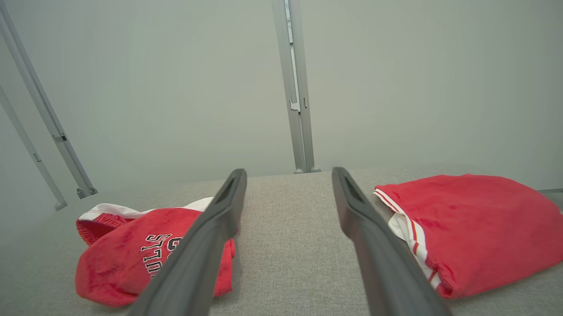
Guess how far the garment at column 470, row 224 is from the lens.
~9.9 inches.

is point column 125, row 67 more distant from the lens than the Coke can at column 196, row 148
Can't see any Coke can.

